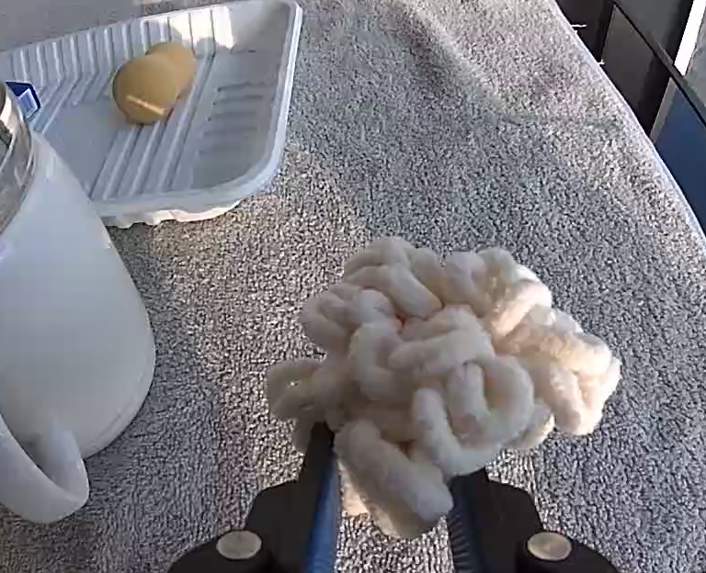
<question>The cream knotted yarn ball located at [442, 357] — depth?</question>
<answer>~10.6cm</answer>
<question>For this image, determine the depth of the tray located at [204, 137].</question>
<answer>~28.9cm</answer>
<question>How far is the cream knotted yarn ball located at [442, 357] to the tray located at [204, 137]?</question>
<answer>~22.7cm</answer>
